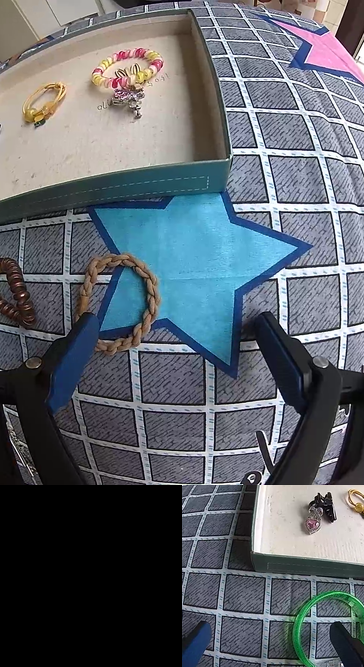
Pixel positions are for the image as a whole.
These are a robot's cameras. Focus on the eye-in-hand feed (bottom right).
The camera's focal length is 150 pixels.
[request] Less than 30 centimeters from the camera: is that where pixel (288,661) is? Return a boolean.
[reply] true
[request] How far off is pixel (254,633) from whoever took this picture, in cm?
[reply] 12.2 centimeters
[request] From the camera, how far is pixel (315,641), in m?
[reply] 0.120 meters
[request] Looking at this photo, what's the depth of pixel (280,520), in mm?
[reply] 159 millimeters
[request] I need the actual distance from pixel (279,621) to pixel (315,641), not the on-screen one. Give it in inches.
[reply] 1.5 inches
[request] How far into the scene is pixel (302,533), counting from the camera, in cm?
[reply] 15.4 centimeters
